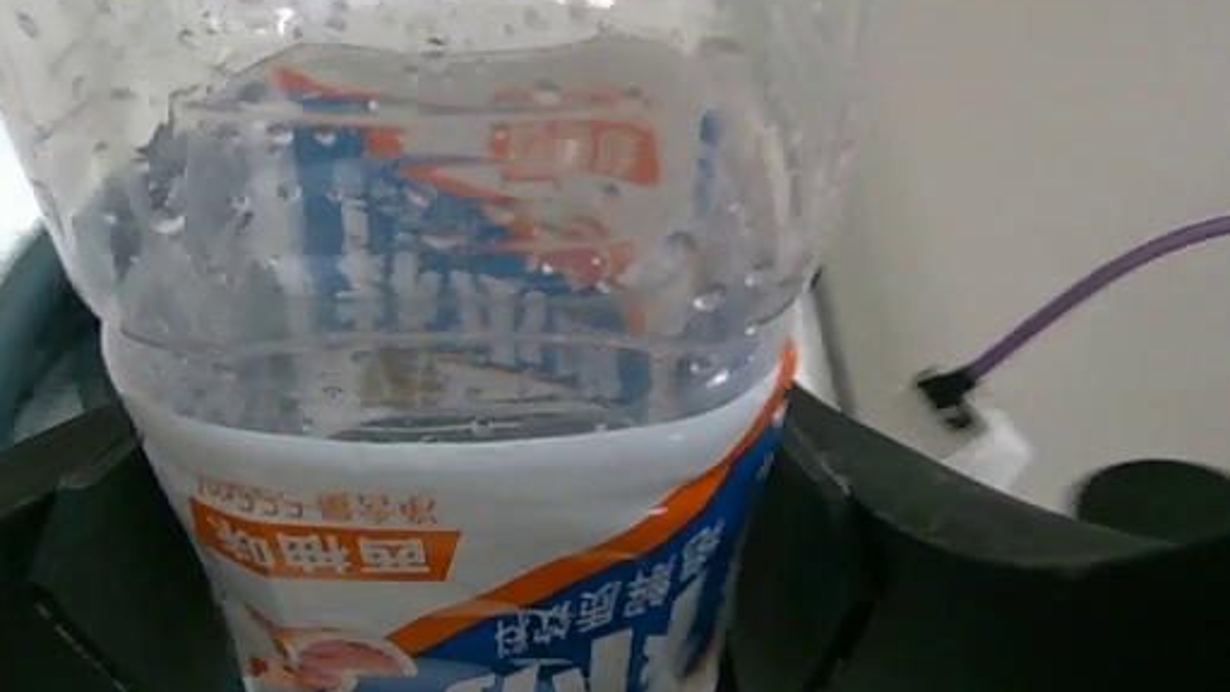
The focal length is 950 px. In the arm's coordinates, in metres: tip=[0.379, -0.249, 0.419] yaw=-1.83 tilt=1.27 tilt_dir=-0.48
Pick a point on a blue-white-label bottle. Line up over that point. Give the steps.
Blue-white-label bottle: at (486, 452)
Going straight down, the gripper lands at: (33, 483)
Gap right in the image ≈ -0.032 m (measured in the arm's xy plane; from this camera angle, the point appears right of the landing spot)
Gap up in the image ≈ -0.022 m (measured in the arm's xy plane; from this camera angle, the point appears above the landing spot)
Image right, in the arm's axes = (cos(yaw), sin(yaw)) = (cos(-1.83), sin(-1.83)) = (-0.256, -0.967)
Image up, in the arm's axes = (-sin(yaw), cos(yaw)) = (0.967, -0.256)
Move = gap right * image right + gap up * image up = -0.032 * (-0.256, -0.967) + (-0.022) * (0.967, -0.256) = (-0.013, 0.037) m
Goal = tip + move = (0.379, -0.249) + (-0.013, 0.037) = (0.366, -0.212) m
Distance to move = sqrt((-0.013)^2 + 0.037^2) = 0.039 m
Already lined up (within 0.02 m)? 0.039 >= 0.02, so no
